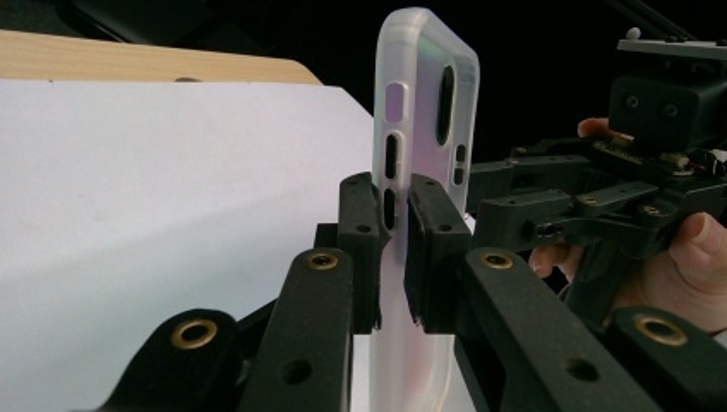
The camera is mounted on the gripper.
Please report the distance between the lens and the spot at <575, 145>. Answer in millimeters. Estimated at 216 mm.
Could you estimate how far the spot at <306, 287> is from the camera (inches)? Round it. Estimated at 3 in.
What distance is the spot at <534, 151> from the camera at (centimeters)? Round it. I'd say 21 cm.
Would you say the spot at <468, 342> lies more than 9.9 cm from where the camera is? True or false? False
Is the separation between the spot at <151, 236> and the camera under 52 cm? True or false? True
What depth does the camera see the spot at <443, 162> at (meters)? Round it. It's about 0.15 m away.
